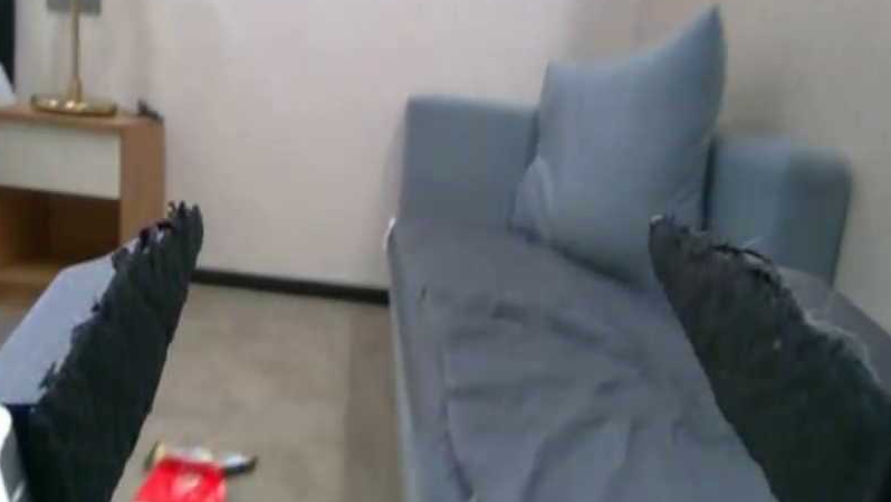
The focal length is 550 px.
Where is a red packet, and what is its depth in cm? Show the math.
Pixel: (180, 488)
Edges: (143, 484), (224, 494)
Apparent size = √((224 − 143)² + (494 − 484)²) = 82 px
Physical size ≈ 15.2 cm
Distance from the camera = focal length × physical size / apparent size = 550 × 15.2 / 82 = 102.0 cm
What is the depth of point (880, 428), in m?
0.07
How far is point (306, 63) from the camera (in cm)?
187.1
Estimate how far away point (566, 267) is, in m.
1.30
